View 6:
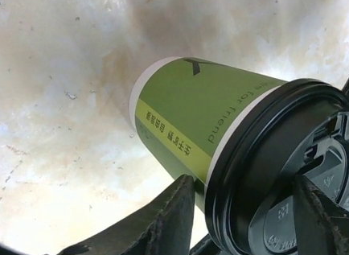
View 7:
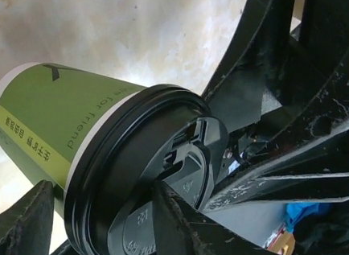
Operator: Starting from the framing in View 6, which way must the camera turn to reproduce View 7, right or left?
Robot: Right
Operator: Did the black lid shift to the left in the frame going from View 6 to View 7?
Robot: Yes
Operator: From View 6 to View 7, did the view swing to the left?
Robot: No
